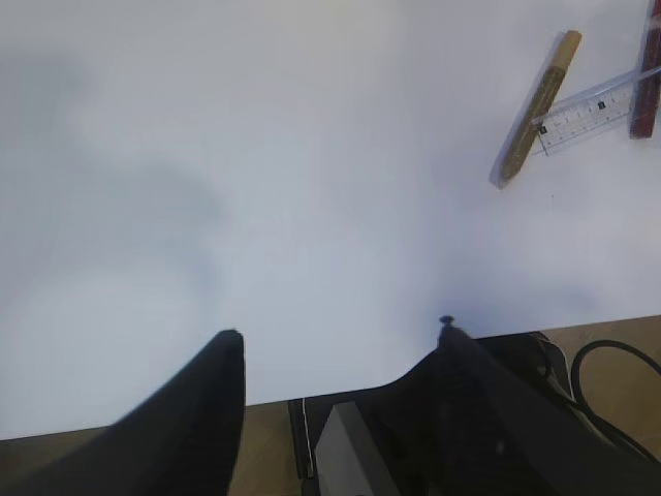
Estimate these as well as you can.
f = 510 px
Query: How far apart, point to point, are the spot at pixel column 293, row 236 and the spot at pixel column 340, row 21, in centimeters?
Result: 16.1 cm
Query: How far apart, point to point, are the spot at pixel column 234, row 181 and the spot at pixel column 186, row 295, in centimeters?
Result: 8.6 cm
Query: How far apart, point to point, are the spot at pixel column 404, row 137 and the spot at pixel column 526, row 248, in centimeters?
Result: 12.2 cm
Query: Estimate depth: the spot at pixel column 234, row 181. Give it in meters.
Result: 0.359 m
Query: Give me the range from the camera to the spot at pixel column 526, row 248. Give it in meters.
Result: 0.380 m
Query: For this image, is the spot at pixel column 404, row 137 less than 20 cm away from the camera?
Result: no
